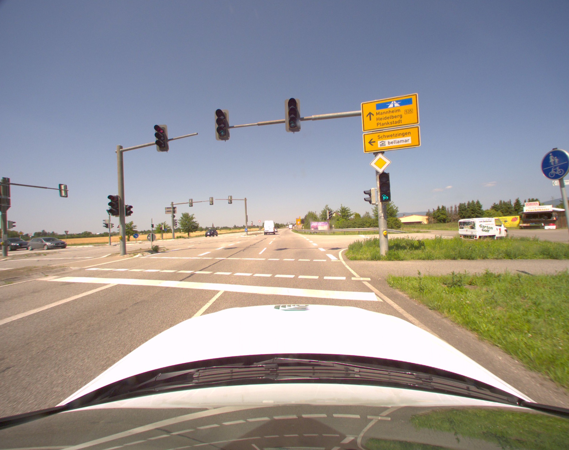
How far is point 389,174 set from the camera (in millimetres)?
8229

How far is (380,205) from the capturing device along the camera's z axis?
129 feet

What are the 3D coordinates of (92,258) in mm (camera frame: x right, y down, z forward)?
(-11493, 1980, 12468)

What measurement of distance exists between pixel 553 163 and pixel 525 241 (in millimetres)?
11415

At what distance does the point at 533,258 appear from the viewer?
295 inches

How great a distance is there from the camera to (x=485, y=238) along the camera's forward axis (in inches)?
499

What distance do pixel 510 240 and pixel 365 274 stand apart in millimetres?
11643

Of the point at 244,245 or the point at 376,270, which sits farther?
the point at 244,245

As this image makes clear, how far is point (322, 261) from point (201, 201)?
1328 inches

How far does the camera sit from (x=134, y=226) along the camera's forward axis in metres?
57.0

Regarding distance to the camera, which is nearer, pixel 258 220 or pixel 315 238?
pixel 315 238

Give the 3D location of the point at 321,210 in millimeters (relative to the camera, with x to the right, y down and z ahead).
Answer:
(9087, -3514, 57874)

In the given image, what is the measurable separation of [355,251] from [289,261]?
352cm

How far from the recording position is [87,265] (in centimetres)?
929

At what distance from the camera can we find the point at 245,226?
35.8m

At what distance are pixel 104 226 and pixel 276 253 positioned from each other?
2838 cm

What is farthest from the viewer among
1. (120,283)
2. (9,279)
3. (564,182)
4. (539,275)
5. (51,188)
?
(51,188)

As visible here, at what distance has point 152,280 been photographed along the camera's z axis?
6.11 meters

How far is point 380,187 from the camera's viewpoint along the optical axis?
8063 mm

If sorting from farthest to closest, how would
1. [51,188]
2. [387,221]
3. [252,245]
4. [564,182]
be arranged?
[387,221]
[51,188]
[252,245]
[564,182]

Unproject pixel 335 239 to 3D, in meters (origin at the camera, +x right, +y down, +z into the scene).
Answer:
(4.50, 1.45, 20.14)

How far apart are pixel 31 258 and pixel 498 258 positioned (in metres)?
26.2

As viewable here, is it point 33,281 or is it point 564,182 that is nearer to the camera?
point 33,281
